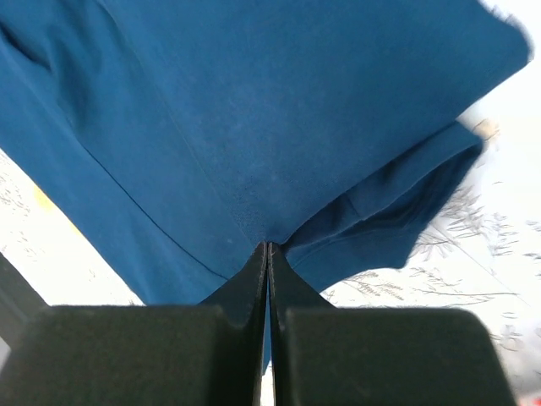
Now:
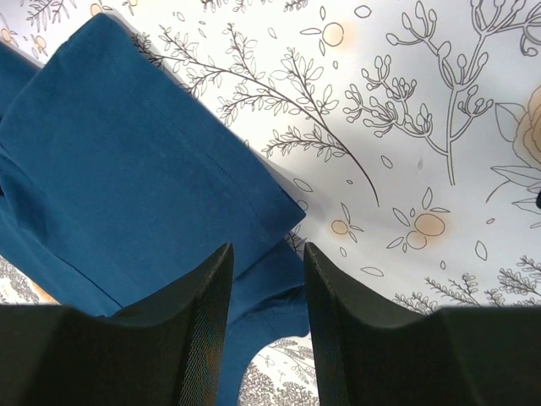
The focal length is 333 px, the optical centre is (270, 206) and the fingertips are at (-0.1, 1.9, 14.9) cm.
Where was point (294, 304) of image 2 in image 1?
[410, 223]
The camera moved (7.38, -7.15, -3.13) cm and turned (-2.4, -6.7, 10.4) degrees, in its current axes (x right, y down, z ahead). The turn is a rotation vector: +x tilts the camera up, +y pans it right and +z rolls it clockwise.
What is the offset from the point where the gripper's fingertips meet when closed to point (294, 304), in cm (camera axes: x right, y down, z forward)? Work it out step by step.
In image 1: (410, 223)
Lens distortion: small
Corrected for the turn = (410, 223) rotated by (2.4, 6.7, -10.4) degrees = (458, 179)
Parallax in x = 458 - 294 = 164 px
Pixels from centre = 458 - 270 = 188 px
Depth = (focal length · move right - pixels from centre · move ahead) / parallax = (333 · 7.38 - 188 · (-3.13)) / 164 = (2457.54 - (-588.44)) / 164 = 3045.98 / 164 = 18.6 cm
Right of the camera = (x - centre x) · depth / focal length = (294 - 270) · 18.6 / 333 = 1.3 cm
Down from the camera = (y - centre y) · depth / focal length = (304 - 206) · 18.6 / 333 = 5.5 cm
From the fingertips = (right, down, depth) - fingertips = (1.3, 5.5, 18.6) - (-0.1, 1.9, 14.9) = (1.4, 3.6, 3.7) cm
Would the fingertips close on that exact spot? no
